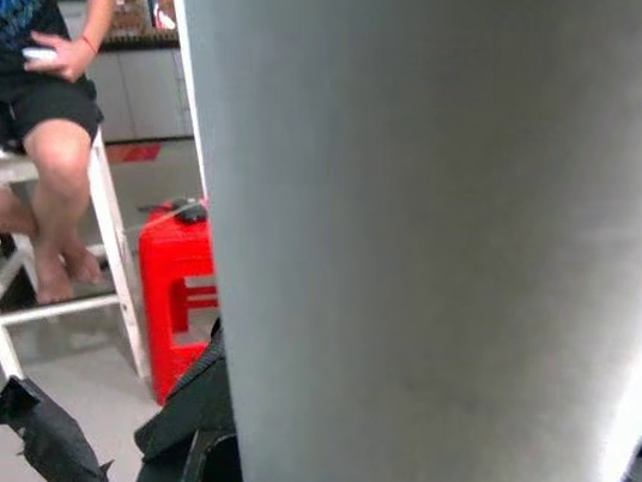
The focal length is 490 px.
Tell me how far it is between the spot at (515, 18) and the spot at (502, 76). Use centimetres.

0.4

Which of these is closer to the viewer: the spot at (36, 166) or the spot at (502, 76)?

spot at (502, 76)

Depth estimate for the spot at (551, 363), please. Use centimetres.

4.7

